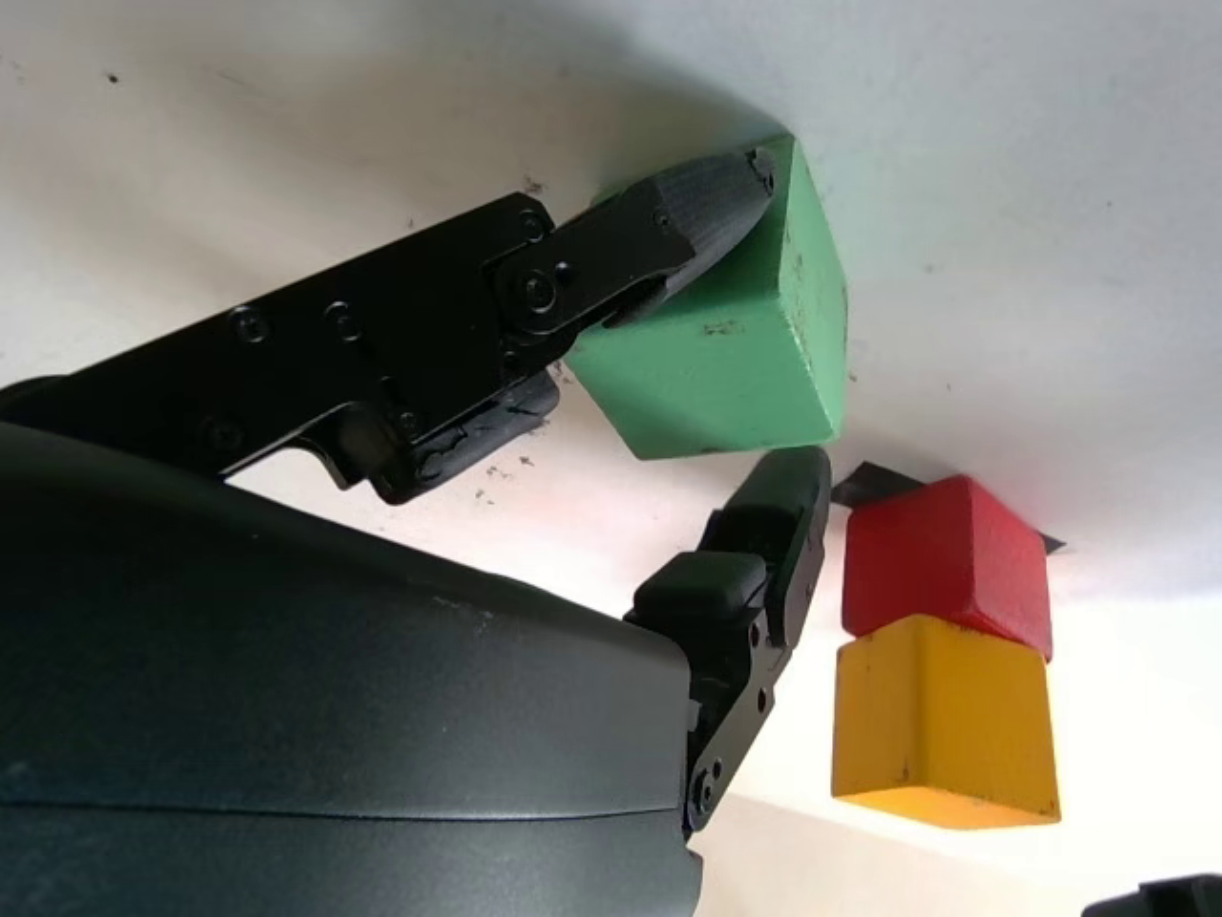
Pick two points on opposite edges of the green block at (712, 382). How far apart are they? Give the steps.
Actual size ≈ 6.5 cm
Opposite edges: (642, 458), (836, 250)
Size in pixels = sqrt((836 - 642)^2 + (458 - 250)^2) = 284 px
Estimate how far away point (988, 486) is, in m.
0.244
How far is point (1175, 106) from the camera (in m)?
0.136
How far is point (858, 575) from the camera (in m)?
0.254
